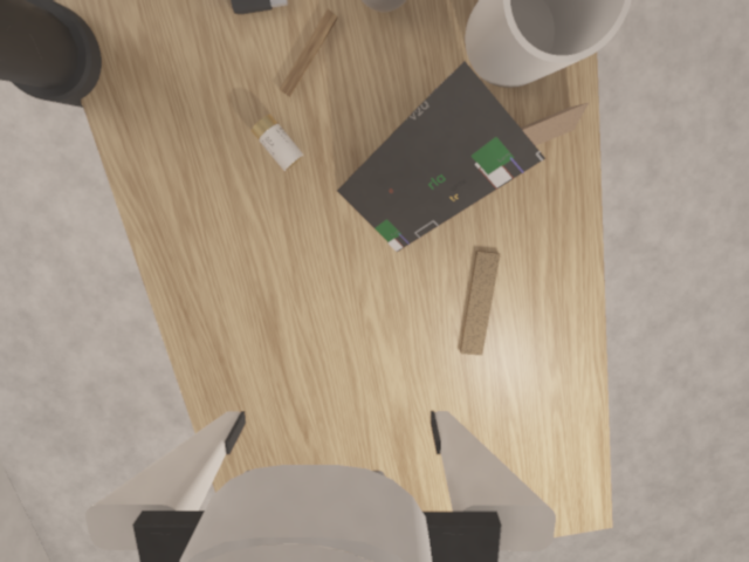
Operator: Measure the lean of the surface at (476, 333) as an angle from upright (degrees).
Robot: 90 deg.
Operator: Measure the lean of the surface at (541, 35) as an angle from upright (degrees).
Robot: 90 deg.
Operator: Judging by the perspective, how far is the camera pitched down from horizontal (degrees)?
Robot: 74 deg.
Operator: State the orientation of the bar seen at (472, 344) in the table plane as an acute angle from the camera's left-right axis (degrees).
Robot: 85 deg.
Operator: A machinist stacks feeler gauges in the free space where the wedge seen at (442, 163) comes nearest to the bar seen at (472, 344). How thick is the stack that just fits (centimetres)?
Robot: 6.2 cm.
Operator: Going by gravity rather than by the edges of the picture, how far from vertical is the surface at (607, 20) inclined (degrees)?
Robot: 0 deg.
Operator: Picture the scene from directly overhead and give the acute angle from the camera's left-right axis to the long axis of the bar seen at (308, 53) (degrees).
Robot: 55 deg.
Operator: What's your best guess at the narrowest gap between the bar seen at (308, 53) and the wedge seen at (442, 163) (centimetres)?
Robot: 9.8 cm.
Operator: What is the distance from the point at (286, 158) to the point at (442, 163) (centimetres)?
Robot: 15.8 cm.
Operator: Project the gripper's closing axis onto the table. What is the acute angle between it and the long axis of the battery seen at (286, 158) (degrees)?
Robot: 52 deg.
